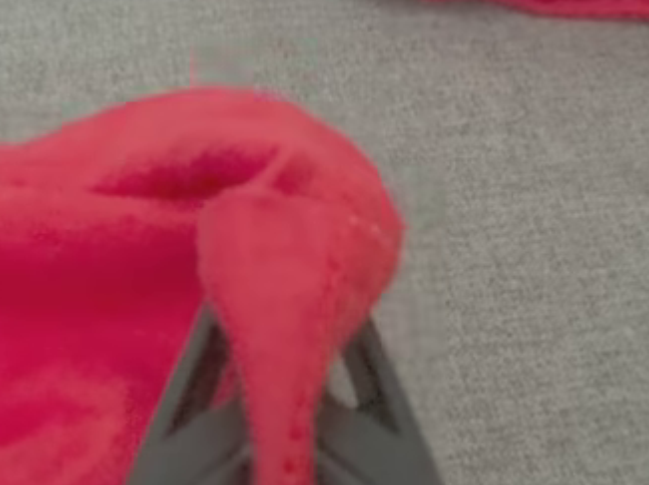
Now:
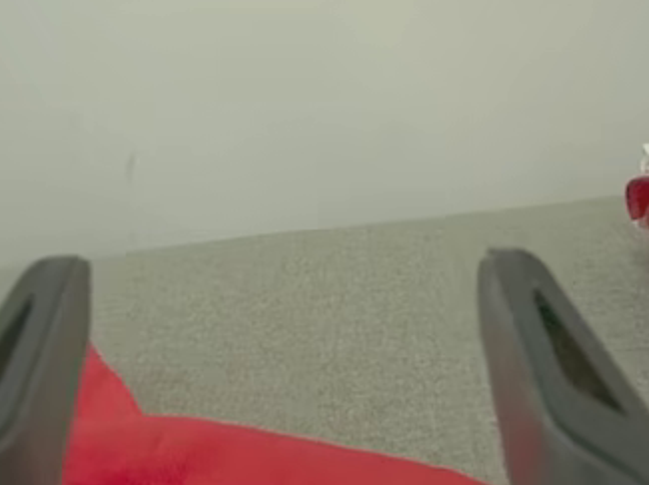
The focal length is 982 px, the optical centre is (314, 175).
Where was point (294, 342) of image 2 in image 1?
out of view
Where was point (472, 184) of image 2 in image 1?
out of view
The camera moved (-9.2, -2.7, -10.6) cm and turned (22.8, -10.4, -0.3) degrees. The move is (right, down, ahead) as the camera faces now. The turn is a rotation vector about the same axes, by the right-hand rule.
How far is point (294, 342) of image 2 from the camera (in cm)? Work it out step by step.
In image 1: out of view, so can't triangulate
Depth by eye ~ 39.7 cm
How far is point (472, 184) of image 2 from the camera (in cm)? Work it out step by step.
In image 1: out of view, so can't triangulate
Depth by eye ~ 66.8 cm
